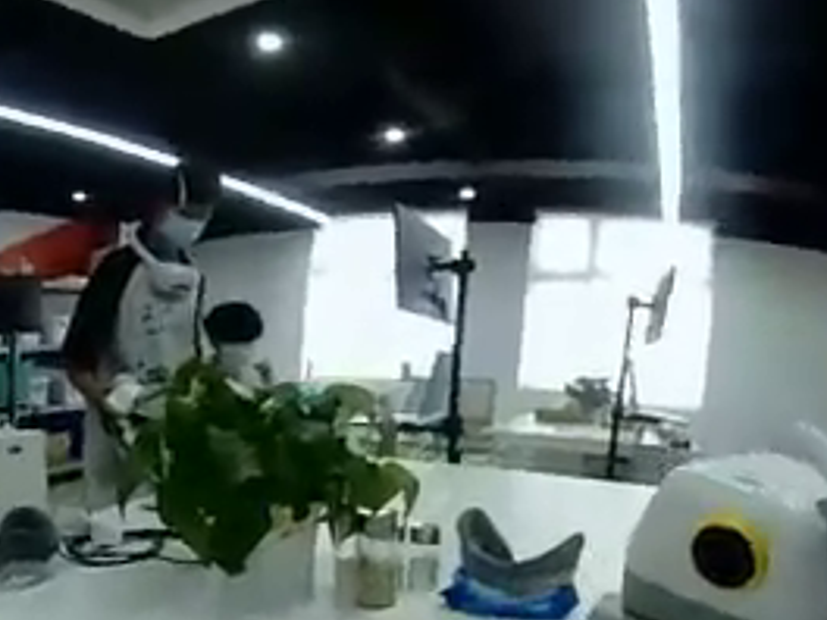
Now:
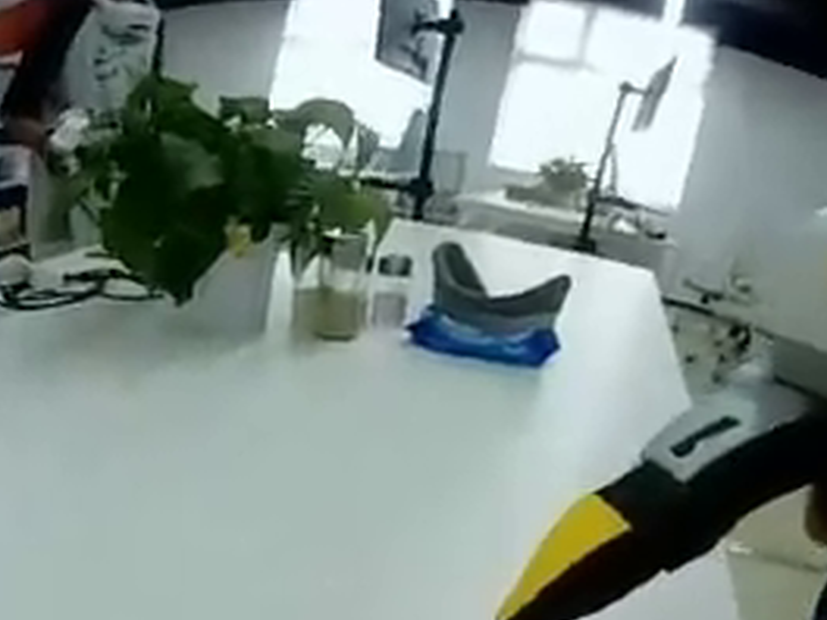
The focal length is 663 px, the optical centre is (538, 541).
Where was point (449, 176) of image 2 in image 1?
[480, 405]
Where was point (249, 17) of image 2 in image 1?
[276, 248]
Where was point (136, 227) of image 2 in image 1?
[189, 506]
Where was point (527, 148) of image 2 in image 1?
[551, 368]
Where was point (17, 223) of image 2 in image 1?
[69, 447]
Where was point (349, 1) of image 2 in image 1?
[369, 229]
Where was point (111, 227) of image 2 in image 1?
[165, 501]
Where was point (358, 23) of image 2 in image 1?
[379, 253]
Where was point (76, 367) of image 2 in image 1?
out of view
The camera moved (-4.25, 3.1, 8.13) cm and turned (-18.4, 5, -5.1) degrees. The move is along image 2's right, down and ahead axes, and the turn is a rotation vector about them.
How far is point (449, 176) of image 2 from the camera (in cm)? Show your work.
Same point in image 1: (480, 405)
Lens distortion: too large to triangulate
Depth by eye ≈ 413.2 cm
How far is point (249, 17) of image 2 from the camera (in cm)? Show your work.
Same point in image 1: (276, 248)
Lens distortion: too large to triangulate
Depth by eye ≈ 410.2 cm
